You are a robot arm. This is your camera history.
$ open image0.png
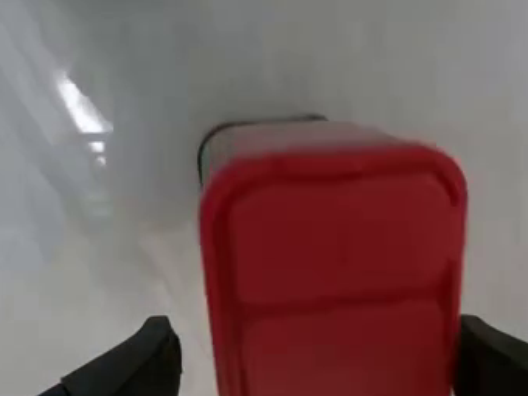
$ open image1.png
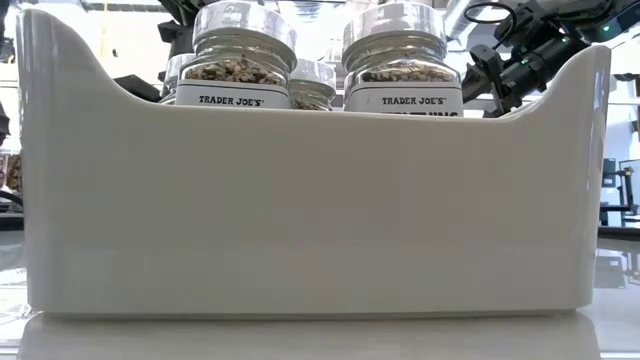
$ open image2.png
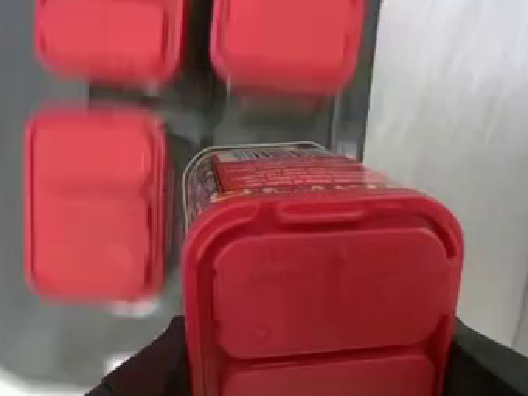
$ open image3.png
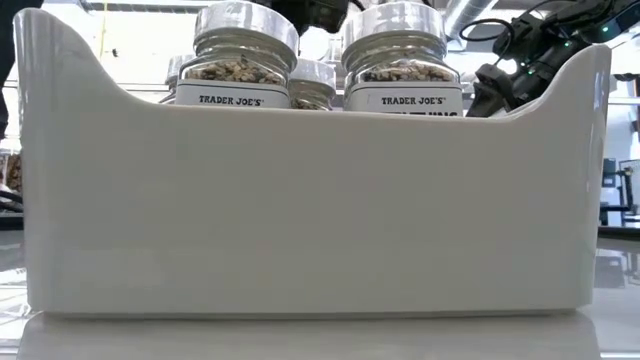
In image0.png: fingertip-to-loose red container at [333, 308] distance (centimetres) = 2.6
